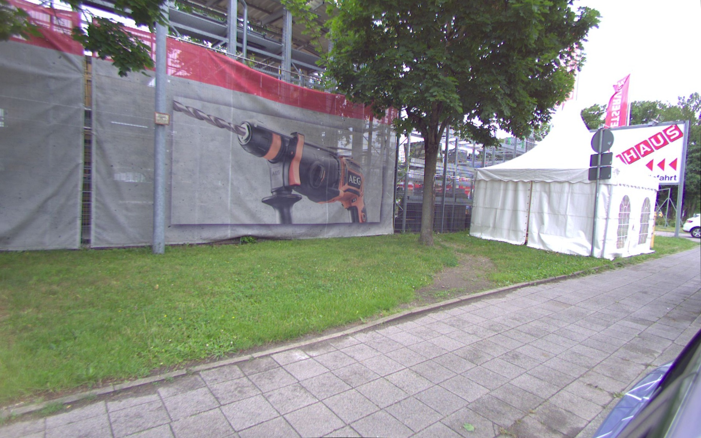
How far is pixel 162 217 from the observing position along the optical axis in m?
6.74

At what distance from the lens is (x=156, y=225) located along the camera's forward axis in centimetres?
673

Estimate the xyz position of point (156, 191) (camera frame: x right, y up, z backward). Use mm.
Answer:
(-3485, 413, -6690)

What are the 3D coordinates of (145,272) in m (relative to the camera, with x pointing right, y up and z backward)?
(-2.95, -0.82, -5.33)

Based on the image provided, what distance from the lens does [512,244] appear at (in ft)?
34.3

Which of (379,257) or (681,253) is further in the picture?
(681,253)

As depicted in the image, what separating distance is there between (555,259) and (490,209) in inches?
147

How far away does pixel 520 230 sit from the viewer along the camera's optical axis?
36.8 ft

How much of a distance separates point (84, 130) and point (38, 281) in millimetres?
3157

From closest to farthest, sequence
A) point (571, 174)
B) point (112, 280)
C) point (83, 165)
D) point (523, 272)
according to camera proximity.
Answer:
point (112, 280) < point (523, 272) < point (83, 165) < point (571, 174)

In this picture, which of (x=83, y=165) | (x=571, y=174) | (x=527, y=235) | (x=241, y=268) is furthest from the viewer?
(x=527, y=235)

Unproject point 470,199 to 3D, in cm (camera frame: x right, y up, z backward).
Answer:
(502, 58, -1463)

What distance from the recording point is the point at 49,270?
190 inches

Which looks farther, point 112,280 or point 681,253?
point 681,253

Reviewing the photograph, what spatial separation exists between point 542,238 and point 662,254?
405cm

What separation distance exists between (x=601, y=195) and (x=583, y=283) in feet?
13.2

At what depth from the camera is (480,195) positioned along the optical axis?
40.4ft

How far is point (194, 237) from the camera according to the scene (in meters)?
7.78

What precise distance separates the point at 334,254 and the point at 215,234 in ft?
9.09

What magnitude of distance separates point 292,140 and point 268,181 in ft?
3.90

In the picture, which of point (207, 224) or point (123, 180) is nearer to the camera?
point (123, 180)

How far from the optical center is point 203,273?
17.7 feet

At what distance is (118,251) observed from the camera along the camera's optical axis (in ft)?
21.9
